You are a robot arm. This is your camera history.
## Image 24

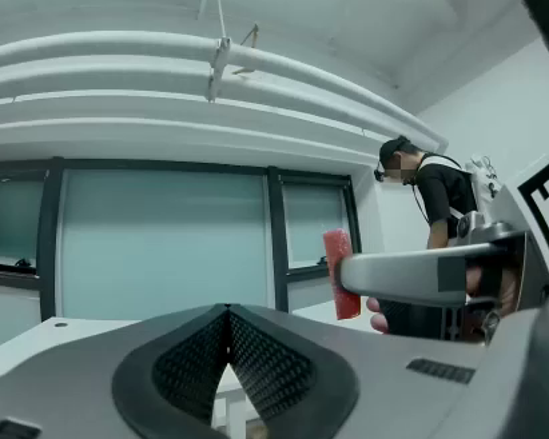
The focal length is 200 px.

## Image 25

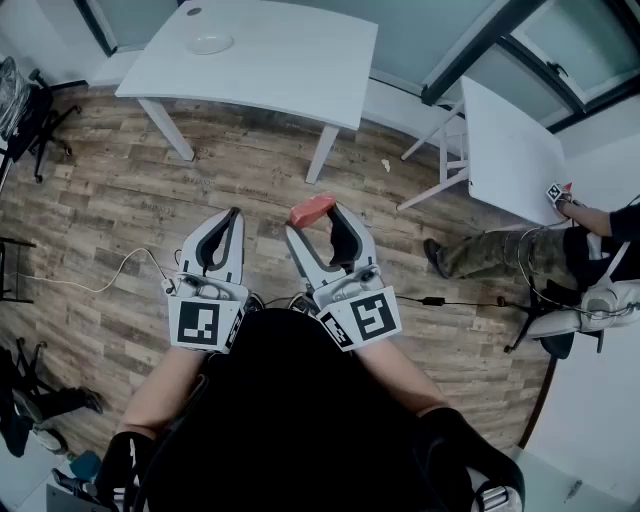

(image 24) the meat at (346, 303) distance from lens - 0.14 m
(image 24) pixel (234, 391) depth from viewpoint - 0.47 m
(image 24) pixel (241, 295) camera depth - 1.43 m
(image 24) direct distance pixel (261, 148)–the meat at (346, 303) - 1.30 m
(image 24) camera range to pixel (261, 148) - 1.31 m
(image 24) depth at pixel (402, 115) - 1.39 m
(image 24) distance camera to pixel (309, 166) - 1.69 m
